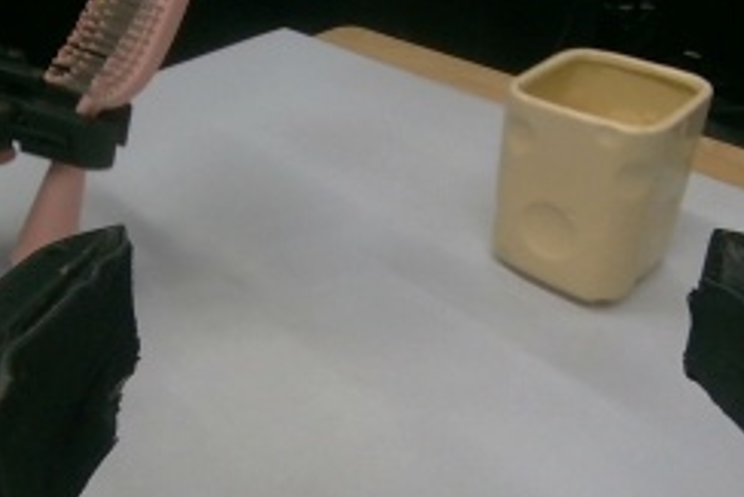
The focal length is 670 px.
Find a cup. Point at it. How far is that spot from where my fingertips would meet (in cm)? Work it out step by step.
Where the fingertips would meet: at (395, 263), depth ≈ 11.2 cm
Cup: at (620, 208), depth ≈ 31.4 cm
Forward = object depth − fingertip depth = 31.4 − 11.2 = 20.2 cm
Right of the fingertips ≈ 12.3 cm
Down from the fingertips ≈ -1.4 cm
Distance = √(forward² + right² + down²) = √(20.2² + 12.3² + (-1.4)²) = 23.7 cm
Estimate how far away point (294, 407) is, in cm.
31.2
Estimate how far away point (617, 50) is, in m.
1.839
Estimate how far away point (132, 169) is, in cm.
49.9
